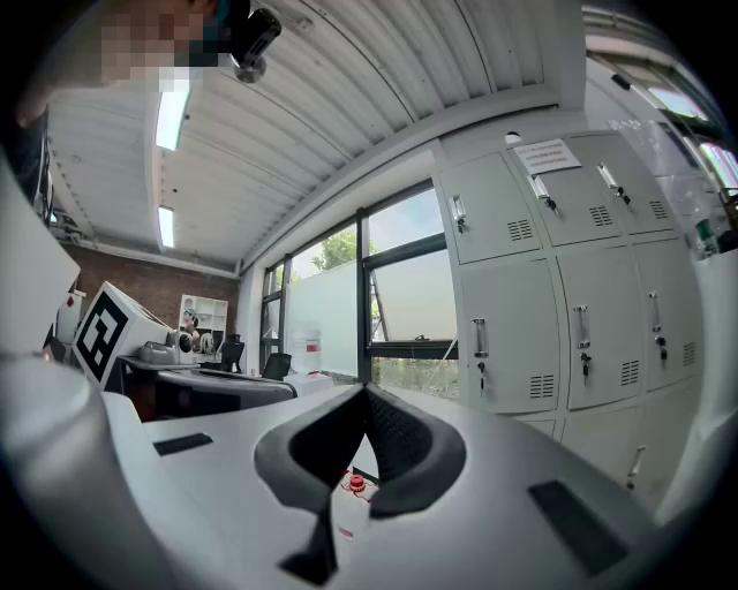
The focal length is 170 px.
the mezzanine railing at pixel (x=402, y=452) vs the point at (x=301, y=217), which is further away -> No mezzanine railing in view, so I can't say.
Point to the lockers, then give the depth in metres. -> (x=518, y=324), 0.38 metres
